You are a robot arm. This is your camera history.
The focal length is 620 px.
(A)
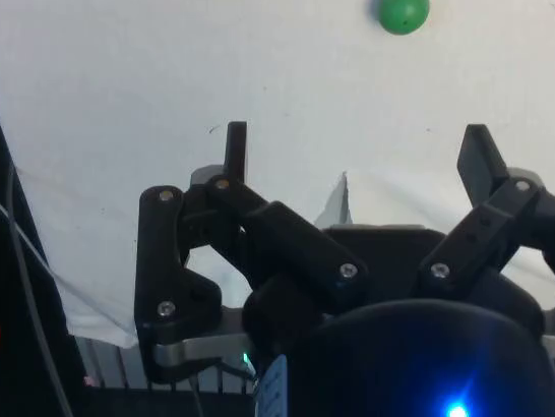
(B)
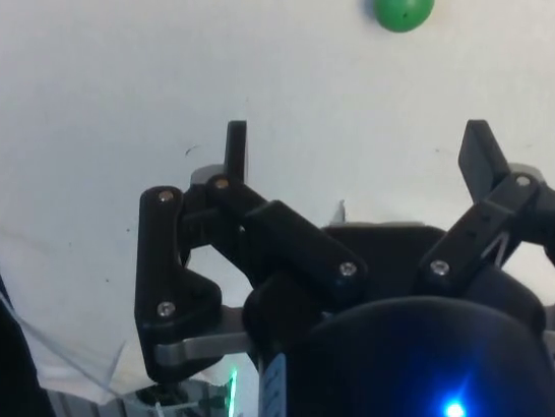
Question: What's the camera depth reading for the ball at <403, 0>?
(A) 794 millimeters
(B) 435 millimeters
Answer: B

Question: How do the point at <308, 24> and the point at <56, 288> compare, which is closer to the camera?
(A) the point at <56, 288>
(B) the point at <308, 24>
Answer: B

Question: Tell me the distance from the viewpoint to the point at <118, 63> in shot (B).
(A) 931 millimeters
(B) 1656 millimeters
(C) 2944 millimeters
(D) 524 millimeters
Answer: D

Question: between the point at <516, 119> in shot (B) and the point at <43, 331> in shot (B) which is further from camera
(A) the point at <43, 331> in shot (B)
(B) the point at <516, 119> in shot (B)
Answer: A

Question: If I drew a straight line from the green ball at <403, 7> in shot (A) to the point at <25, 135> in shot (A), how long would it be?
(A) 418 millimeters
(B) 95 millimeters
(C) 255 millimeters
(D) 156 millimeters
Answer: A

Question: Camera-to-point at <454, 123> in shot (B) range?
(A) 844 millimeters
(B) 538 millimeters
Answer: B

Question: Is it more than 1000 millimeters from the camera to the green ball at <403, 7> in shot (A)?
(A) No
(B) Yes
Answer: A

